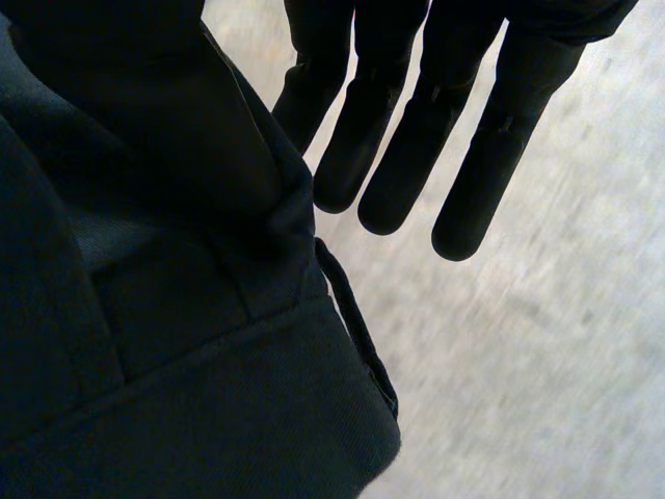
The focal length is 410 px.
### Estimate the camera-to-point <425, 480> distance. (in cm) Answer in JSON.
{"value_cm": 51.7}

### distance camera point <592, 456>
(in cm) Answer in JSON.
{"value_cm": 47.6}

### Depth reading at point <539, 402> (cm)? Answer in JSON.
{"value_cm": 48.0}

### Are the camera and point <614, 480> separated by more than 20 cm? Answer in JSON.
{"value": true}

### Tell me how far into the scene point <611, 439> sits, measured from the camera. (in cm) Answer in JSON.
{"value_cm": 47.0}

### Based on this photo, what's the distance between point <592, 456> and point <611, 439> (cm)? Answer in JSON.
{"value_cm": 3.0}

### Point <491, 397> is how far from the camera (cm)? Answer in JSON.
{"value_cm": 48.8}

